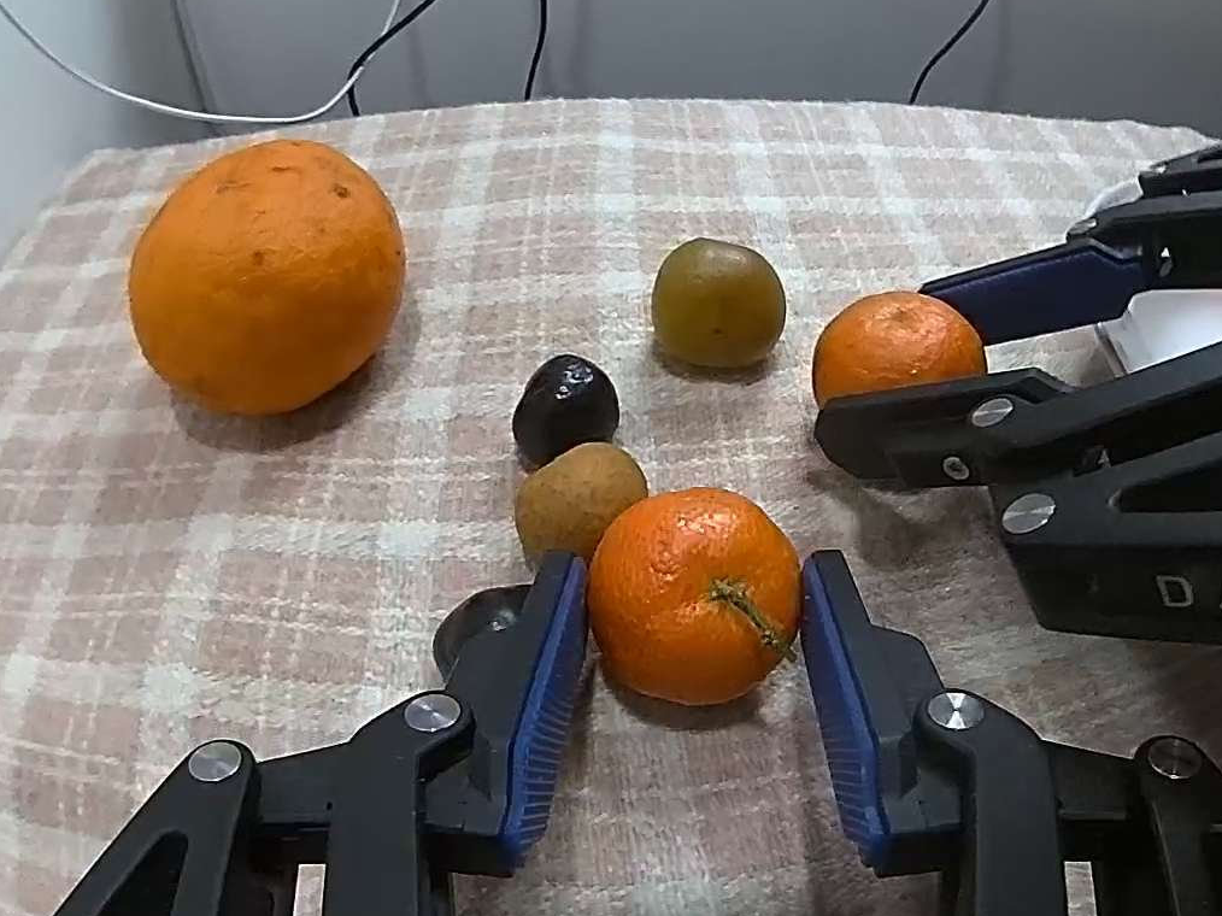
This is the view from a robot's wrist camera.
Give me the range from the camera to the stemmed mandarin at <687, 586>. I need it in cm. Depth: 10.9 cm.
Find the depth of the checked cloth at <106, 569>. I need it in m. About 0.129 m from the camera.
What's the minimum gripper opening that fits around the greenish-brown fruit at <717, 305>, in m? It's about 0.033 m across.
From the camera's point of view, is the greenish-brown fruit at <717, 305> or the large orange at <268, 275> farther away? The greenish-brown fruit sits farther back.
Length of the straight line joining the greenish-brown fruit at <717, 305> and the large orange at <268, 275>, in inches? About 4.0 in apart.
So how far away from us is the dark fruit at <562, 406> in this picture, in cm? It's roughly 15.2 cm from the lens.
